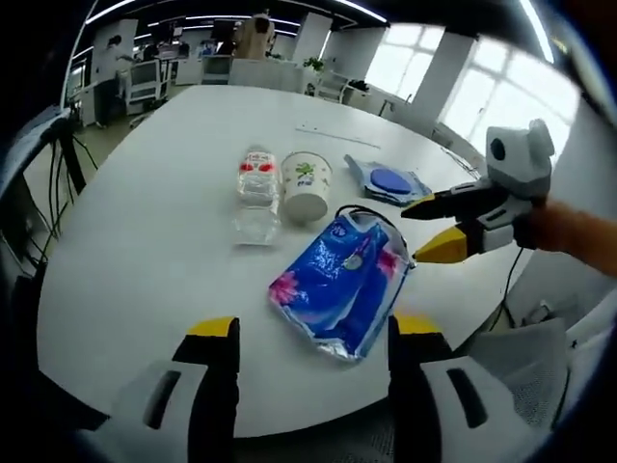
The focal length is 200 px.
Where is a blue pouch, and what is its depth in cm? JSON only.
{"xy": [390, 183], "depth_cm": 40.3}
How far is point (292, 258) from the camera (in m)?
0.23
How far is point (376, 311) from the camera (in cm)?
18.3
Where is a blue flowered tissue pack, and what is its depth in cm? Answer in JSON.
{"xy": [337, 285], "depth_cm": 18.5}
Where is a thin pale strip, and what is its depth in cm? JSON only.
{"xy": [337, 135], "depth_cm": 55.6}
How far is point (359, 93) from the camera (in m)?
2.81
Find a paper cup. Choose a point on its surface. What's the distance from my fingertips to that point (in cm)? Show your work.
Where the fingertips would meet: at (310, 308), depth ~ 12.4 cm
Paper cup: at (307, 185), depth ~ 23.3 cm
Ahead = object depth - fingertip depth = 23.3 - 12.4 = 10.9 cm
Right of the fingertips ~ -0.6 cm
Down from the fingertips ~ -10.2 cm
Distance = sqrt(ahead**2 + right**2 + down**2) = sqrt(10.9**2 + (-0.6)**2 + (-10.2)**2) = 14.9 cm
